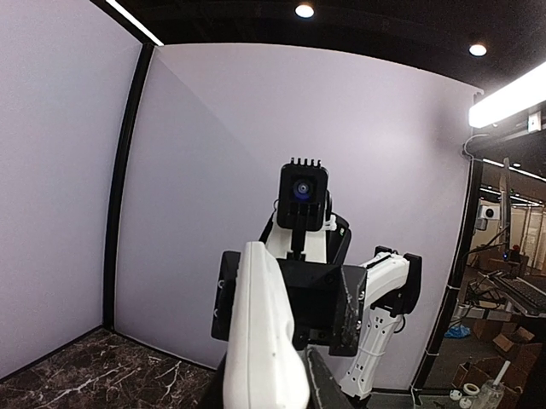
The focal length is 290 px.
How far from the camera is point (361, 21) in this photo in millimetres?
2189

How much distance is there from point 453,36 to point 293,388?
2903mm

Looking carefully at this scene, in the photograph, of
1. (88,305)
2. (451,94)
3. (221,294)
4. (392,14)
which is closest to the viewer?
(221,294)

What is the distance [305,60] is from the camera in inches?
28.70

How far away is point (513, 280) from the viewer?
0.65 metres

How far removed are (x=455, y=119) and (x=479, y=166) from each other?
141 mm

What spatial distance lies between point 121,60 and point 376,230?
2.876 ft

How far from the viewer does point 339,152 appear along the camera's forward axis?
0.72 m

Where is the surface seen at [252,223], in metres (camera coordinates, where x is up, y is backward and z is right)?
(-0.047, -0.771, -0.034)

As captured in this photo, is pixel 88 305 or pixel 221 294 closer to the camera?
pixel 221 294

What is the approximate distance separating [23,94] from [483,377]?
2485 millimetres

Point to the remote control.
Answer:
[260,341]

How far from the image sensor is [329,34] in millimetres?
2530

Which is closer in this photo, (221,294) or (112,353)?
(221,294)

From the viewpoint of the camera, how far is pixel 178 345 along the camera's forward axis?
82.9 centimetres

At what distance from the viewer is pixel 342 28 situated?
241.2cm

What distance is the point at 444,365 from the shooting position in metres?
2.10

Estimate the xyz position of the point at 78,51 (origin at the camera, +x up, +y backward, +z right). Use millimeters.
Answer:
(391, -564, -473)
